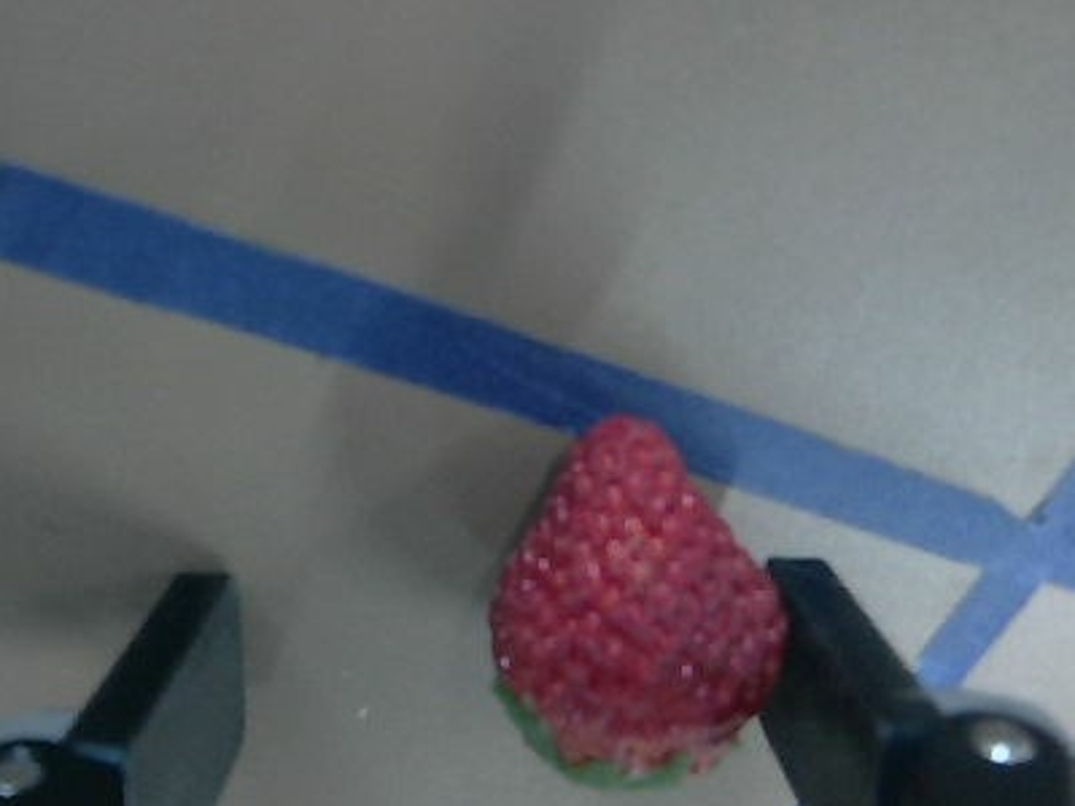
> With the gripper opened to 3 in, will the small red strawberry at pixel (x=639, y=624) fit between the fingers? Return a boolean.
True
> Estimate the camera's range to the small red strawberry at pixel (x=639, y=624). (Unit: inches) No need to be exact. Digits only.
5
